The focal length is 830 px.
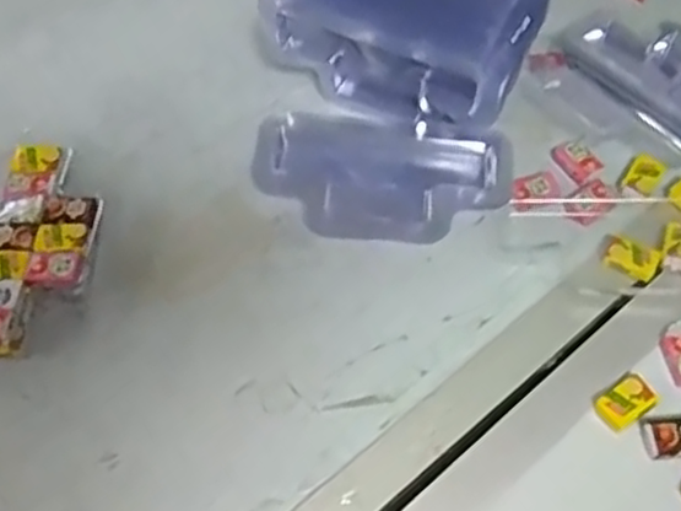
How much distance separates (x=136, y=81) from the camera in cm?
51.7

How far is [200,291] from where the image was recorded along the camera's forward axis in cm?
43.4

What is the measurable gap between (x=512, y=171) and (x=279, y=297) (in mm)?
149

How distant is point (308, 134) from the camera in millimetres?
475

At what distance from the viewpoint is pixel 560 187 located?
45.9 cm

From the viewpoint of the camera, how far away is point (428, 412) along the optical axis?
395mm

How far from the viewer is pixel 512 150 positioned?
47.2cm

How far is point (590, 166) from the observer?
464mm

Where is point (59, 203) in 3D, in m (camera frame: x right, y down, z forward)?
(-0.148, -0.027, 0.444)

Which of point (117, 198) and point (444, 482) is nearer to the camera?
point (444, 482)

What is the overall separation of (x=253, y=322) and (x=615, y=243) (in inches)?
7.62

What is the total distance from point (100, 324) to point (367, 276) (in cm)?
13.8

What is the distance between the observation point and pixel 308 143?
47.1cm

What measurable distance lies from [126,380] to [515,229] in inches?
8.49

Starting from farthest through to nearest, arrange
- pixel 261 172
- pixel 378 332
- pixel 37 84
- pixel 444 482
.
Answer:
1. pixel 37 84
2. pixel 261 172
3. pixel 378 332
4. pixel 444 482

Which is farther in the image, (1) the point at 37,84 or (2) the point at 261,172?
(1) the point at 37,84

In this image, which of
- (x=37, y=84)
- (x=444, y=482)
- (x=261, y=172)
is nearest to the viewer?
(x=444, y=482)

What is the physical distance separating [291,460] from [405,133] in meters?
0.199

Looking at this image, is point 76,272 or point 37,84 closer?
point 76,272

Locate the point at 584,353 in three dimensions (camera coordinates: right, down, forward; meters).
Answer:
(0.120, 0.048, 0.408)

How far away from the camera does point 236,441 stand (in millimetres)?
391

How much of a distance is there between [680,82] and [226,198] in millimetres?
276

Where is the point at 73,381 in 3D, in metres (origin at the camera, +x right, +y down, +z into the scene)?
(-0.130, 0.061, 0.410)
